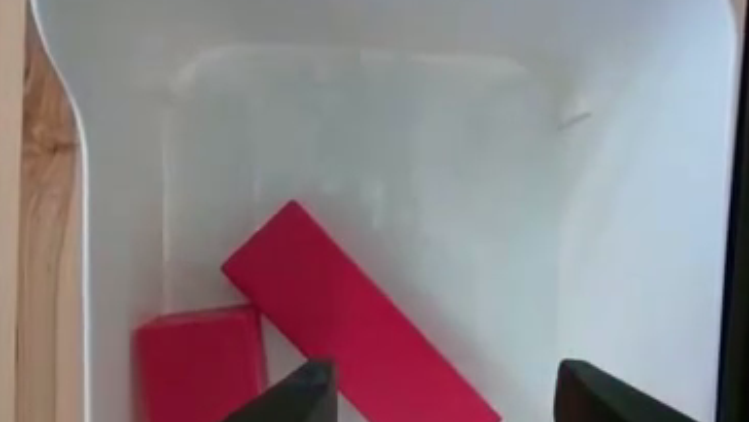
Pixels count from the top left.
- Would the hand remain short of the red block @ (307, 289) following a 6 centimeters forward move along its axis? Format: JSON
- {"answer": true}
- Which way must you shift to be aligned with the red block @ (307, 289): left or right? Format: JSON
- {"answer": "left"}
